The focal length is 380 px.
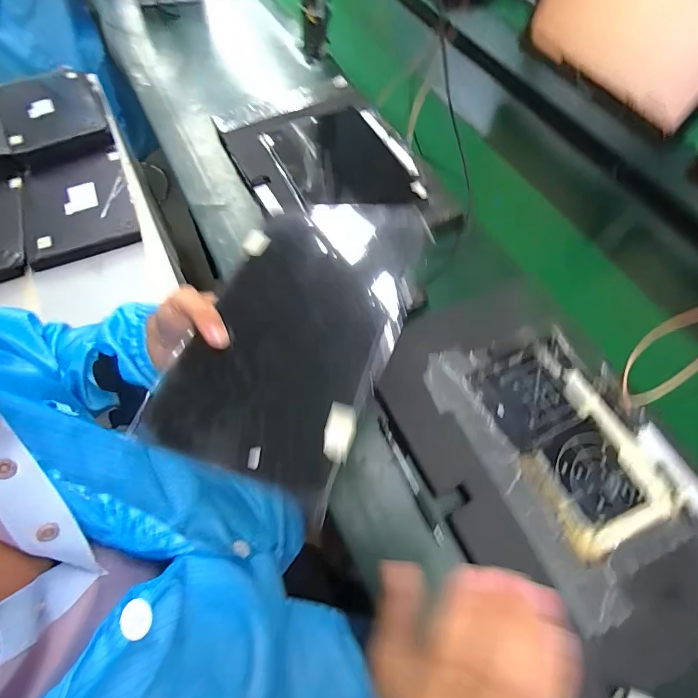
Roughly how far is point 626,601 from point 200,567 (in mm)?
377

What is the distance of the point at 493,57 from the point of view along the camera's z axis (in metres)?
0.826

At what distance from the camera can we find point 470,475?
0.393m

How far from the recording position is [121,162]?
756 millimetres

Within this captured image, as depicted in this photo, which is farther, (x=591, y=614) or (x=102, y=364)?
(x=102, y=364)

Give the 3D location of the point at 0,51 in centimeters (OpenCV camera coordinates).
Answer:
(-93.3, -79.6, 101.1)

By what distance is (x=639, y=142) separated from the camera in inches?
24.86

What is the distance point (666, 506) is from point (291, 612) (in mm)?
442

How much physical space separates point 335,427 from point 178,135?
2.183 ft

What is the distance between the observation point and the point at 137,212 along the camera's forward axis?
2.267ft

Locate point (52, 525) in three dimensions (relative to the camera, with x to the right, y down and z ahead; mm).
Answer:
(-178, 106, 227)

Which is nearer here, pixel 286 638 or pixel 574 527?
pixel 574 527

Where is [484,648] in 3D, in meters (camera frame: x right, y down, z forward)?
(0.074, 0.162, 0.205)

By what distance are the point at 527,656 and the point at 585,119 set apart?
32.55 inches

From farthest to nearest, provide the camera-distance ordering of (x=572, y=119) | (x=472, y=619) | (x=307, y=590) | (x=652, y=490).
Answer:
(x=572, y=119)
(x=307, y=590)
(x=652, y=490)
(x=472, y=619)

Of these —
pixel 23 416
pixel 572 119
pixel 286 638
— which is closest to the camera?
pixel 23 416

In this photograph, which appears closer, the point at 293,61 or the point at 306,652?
the point at 306,652

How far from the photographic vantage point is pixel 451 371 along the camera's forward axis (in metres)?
0.437

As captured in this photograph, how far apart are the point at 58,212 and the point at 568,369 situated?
2.831 feet

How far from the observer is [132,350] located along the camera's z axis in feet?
1.235

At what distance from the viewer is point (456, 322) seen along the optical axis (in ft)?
1.531

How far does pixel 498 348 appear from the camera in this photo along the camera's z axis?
17.62 inches

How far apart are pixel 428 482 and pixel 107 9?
1.155 metres
